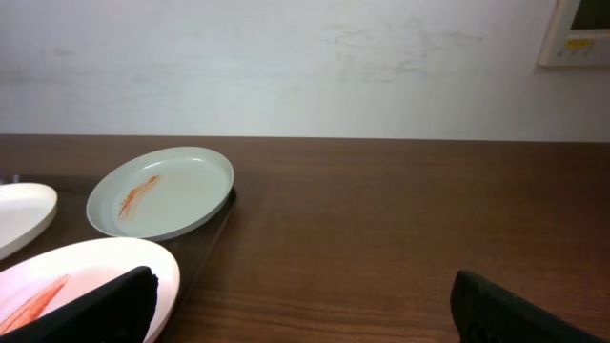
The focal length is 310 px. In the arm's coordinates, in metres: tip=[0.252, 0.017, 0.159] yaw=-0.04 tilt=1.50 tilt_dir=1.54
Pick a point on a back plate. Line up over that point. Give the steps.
Back plate: at (163, 193)
Going straight down, the gripper lands: below the image
Gap right in the image: about -0.206 m
Gap up in the image: about 0.300 m
Image right, in the arm's axes = (cos(yaw), sin(yaw)) = (cos(-0.04), sin(-0.04)) = (0.999, -0.040)
Image up, in the arm's axes = (-sin(yaw), cos(yaw)) = (0.040, 0.999)
Move = gap right * image right + gap up * image up = -0.206 * (0.999, -0.040) + 0.300 * (0.040, 0.999) = (-0.194, 0.308) m
Target = tip + move = (0.252, 0.017) + (-0.194, 0.308) = (0.058, 0.325) m
Distance to move = sqrt((-0.194)^2 + 0.308^2) = 0.364 m
Lined up before moving (within 0.02 m)? 0.364 >= 0.02, so no
